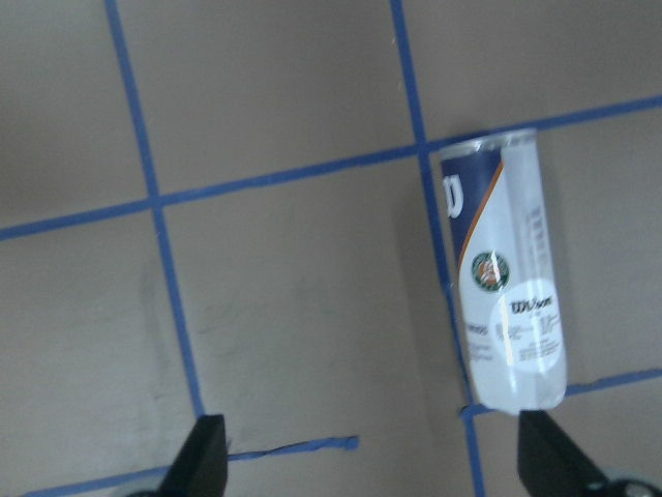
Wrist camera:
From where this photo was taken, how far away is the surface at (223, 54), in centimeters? Around 41.2 cm
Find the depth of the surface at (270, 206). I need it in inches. Around 16.6 in
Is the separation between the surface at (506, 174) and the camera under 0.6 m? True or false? True
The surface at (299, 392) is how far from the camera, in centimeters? Around 43.5 cm
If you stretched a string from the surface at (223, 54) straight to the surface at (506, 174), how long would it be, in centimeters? Around 25.5 cm
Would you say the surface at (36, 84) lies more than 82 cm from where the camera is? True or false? False
